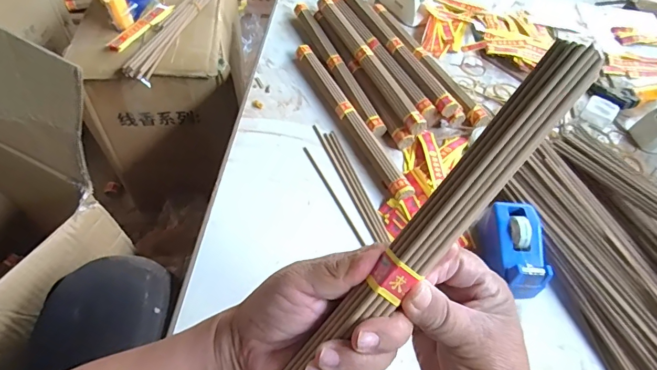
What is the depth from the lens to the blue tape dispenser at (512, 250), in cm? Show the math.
Edge pixels: (499, 201), (524, 299)
Physical size parallel to the image plane: about 11.6 cm
Size in pixels = sqrt((524 - 499)^2 + (299 - 201)^2) = 101 px
Focal length: about 410 px
Distance = focal length * physical size / size in pixels = 410 * 11.6 / 101 = 47.1 cm
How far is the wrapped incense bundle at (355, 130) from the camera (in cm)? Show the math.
Edge pixels: (298, 47), (406, 197)
Physical size parallel to the image plane: about 26.7 cm
Size in pixels = sqrt((406 - 298)^2 + (197 - 47)^2) = 185 px
Distance = focal length * physical size / size in pixels = 410 * 26.7 / 185 = 59.2 cm
